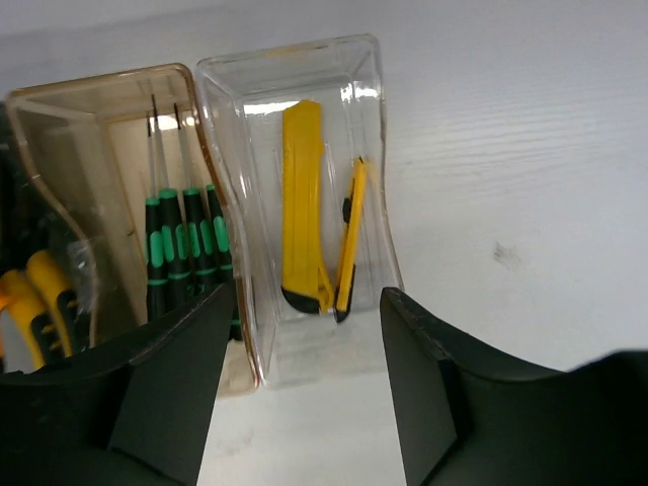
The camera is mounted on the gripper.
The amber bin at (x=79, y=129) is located 16.1 cm from the end effector's fingertips.
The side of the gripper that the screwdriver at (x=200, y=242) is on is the left.
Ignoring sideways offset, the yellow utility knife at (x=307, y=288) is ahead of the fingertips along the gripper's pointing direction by 5.4 cm.
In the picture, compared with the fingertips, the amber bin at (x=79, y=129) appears higher.
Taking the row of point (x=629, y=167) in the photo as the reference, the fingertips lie below it.
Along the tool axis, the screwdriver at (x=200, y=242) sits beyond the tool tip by 6.7 cm.
